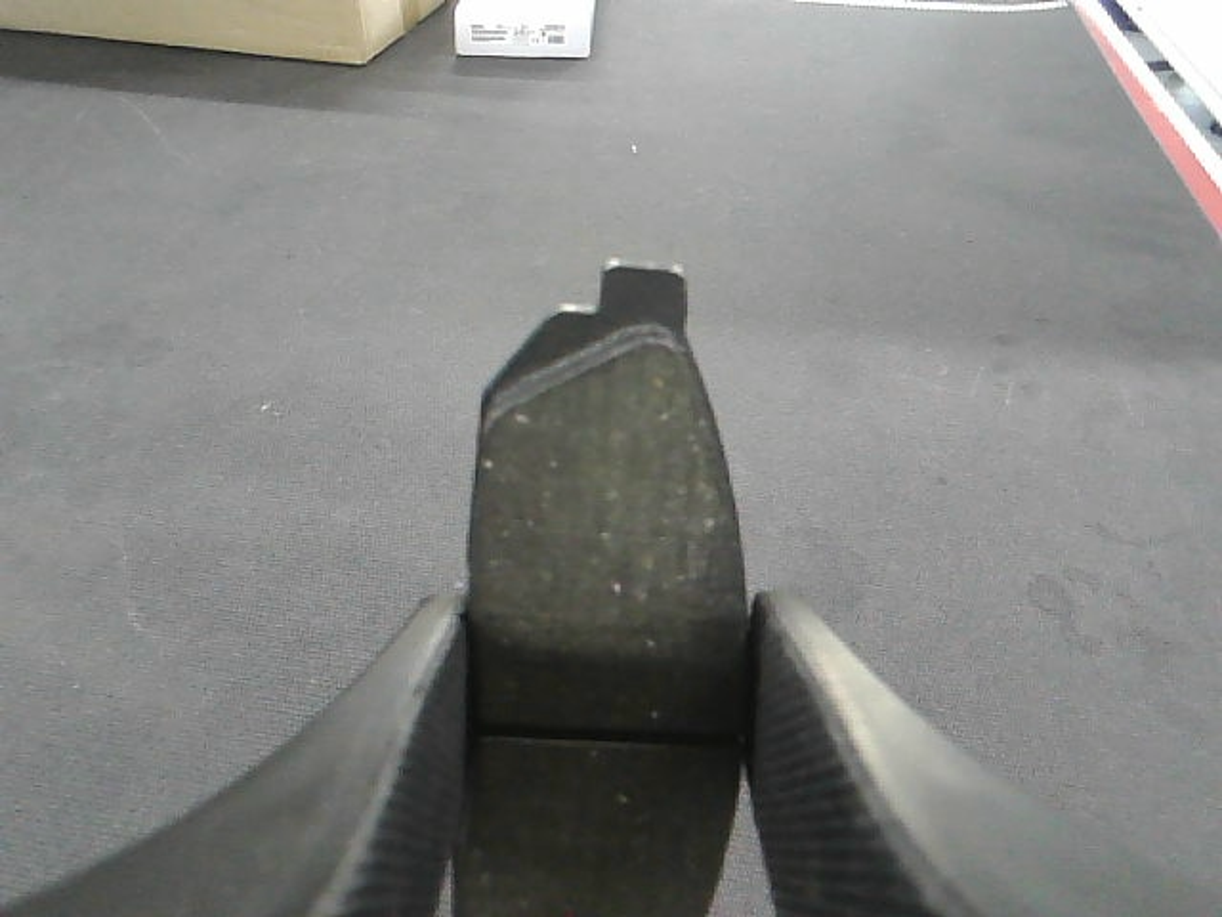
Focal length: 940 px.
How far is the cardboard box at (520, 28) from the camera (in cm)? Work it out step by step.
Actual size ≈ 13.8 cm
Edge pixels: (455, 28), (592, 28)
Size in pixels = 592 - 455 = 137 px
Depth = focal length · actual size / size in pixels = 940 · 13.8 / 137 = 94.7 cm
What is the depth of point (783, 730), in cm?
10.3
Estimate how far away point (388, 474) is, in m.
0.490
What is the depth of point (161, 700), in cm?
38.7
